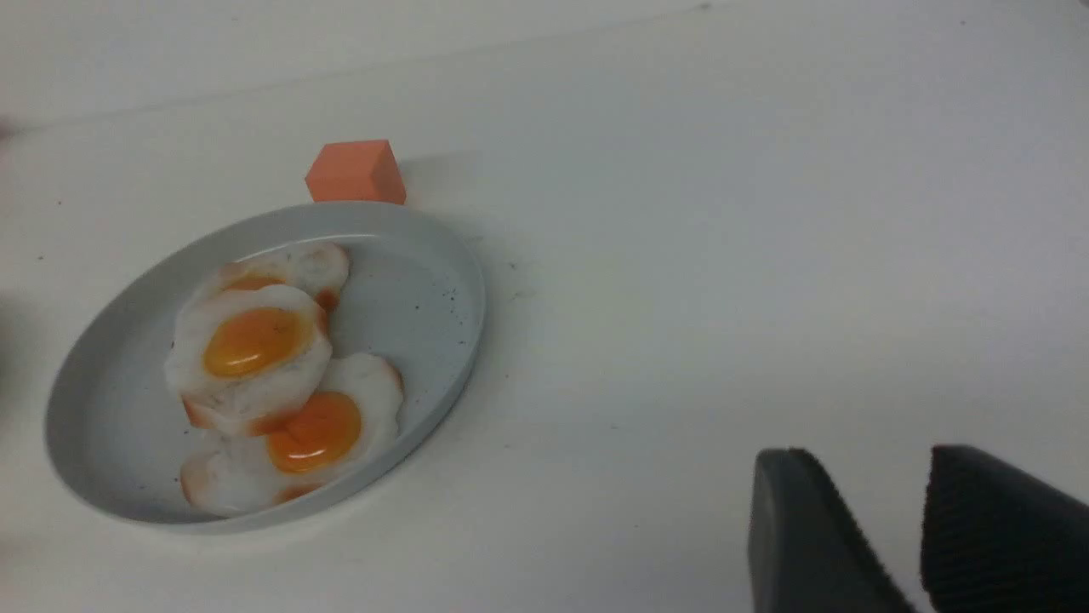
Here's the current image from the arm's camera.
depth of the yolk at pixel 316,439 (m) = 0.30
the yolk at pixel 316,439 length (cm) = 4
